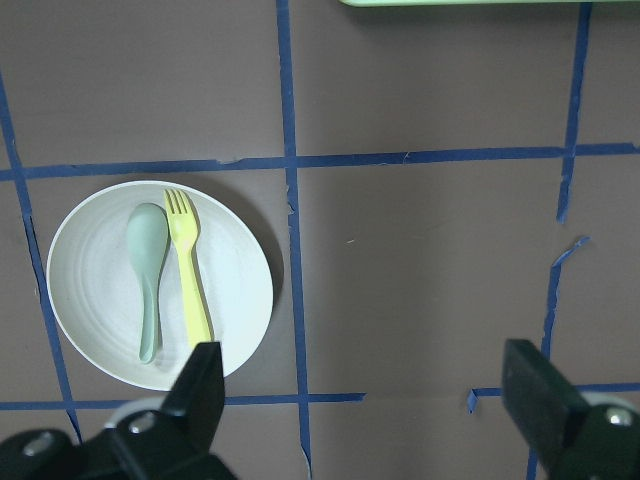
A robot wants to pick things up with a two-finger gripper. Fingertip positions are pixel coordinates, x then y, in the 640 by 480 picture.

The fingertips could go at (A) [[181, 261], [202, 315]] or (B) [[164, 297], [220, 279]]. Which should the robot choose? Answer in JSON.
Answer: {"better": "B", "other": "too_narrow"}

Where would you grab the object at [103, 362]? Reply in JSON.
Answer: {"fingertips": [[174, 287], [207, 271]]}

